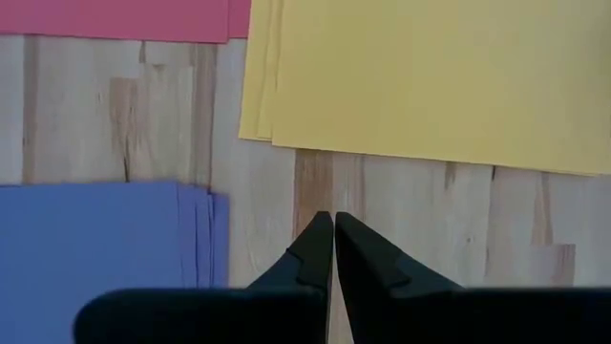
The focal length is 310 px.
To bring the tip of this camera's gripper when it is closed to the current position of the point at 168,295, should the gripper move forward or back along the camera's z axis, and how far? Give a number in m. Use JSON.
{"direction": "back", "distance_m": 0.075}

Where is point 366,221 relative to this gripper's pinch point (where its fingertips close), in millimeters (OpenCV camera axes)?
(41, 22, 165)

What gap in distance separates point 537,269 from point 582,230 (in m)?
0.06

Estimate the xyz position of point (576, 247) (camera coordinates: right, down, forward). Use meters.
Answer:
(0.257, 0.068, 0.293)

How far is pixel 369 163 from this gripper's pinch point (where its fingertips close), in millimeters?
172

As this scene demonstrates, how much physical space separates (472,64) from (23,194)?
1.305 feet

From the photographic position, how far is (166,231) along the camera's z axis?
0.855 ft

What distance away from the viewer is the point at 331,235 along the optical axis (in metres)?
0.09

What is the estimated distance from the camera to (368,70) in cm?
26.7

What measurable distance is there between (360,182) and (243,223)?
0.11 meters

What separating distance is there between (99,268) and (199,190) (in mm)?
106

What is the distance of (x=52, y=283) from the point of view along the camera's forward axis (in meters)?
0.26

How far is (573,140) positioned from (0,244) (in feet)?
1.67

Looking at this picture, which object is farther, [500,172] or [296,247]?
[500,172]

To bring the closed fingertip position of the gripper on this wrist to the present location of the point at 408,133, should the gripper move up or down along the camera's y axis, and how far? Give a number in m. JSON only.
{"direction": "up", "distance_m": 0.057}

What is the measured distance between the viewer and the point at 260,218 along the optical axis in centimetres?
26.7

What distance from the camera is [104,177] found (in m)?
0.26

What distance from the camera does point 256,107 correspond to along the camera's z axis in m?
0.26

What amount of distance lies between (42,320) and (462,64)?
0.42 m

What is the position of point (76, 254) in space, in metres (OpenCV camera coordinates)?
(-0.193, 0.066, 0.255)

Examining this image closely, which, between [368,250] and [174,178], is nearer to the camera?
[368,250]

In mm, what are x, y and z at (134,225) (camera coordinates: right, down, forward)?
(-146, 42, 258)

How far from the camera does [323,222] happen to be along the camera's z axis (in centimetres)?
9.6

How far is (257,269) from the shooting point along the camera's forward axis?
0.27m
